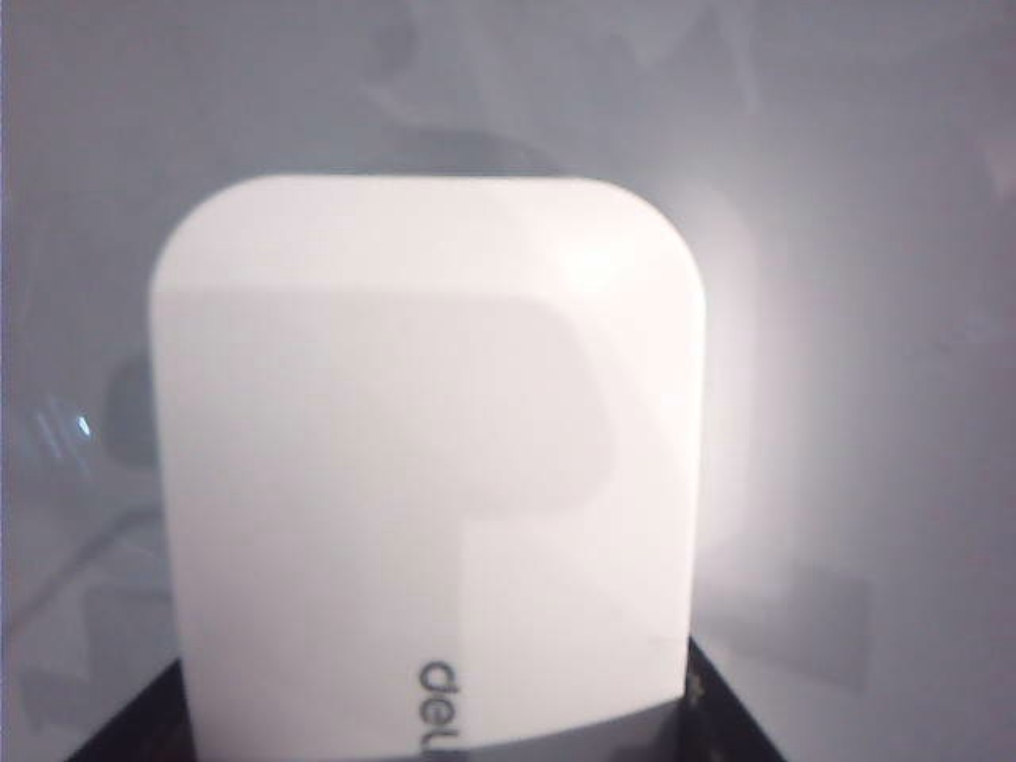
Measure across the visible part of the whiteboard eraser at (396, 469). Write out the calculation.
Actual span ~ 6.4 cm
Endpoints: (162, 469), (699, 469)
Span in pixels = 699 - 162 = 537 px
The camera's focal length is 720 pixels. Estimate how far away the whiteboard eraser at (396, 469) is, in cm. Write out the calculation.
Depth = focal length * actual span / span in pixels = 720 * 6.4 / 537 = 8.6 cm
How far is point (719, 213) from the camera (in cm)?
18.6
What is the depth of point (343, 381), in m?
0.085
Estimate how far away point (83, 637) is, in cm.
18.9
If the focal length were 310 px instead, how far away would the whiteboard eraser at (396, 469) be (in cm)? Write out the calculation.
Depth = focal length * actual span / span in pixels = 310 * 6.4 / 537 = 3.7 cm
